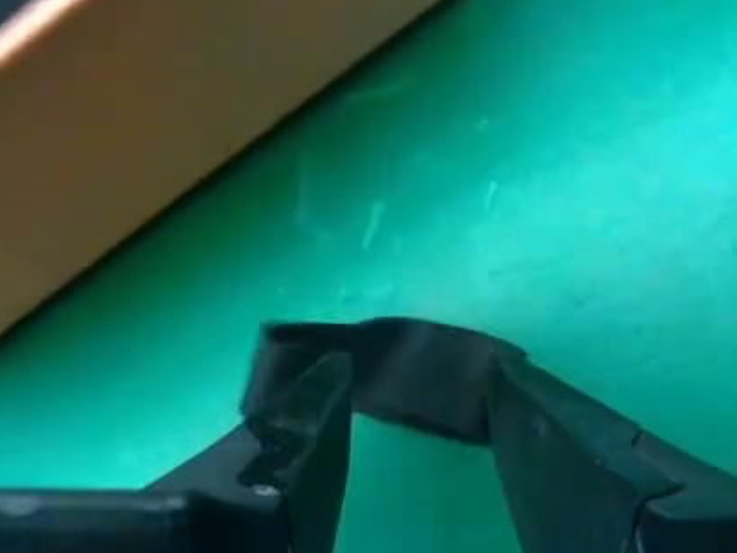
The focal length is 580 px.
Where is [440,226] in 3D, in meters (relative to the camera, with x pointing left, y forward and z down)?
(-0.016, 0.129, -0.011)

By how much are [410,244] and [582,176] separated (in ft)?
0.129

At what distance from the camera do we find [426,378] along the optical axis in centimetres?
11.7

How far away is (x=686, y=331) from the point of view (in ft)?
0.381

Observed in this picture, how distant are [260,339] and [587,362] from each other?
70 mm

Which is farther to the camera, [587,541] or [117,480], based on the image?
[117,480]

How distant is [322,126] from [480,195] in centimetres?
4.1

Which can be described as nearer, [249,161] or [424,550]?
[424,550]

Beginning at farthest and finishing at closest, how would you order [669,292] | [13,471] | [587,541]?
1. [13,471]
2. [669,292]
3. [587,541]

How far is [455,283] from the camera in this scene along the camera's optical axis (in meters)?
0.127

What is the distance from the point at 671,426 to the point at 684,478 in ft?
0.194

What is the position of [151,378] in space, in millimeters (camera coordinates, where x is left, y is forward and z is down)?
(52, 137, 24)

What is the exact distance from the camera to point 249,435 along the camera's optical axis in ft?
0.229

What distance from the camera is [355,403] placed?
0.390 ft

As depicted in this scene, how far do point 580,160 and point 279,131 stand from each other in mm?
69

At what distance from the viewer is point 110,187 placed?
111 mm

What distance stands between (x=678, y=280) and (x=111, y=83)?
110mm

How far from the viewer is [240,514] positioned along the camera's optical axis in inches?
2.02

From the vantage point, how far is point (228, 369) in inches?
5.25

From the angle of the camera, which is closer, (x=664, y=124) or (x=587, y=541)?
(x=587, y=541)

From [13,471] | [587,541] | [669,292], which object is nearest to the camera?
[587,541]

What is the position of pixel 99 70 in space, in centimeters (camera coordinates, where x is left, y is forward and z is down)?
(3.9, 8.1, -2.9)

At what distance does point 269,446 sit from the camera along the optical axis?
67 millimetres
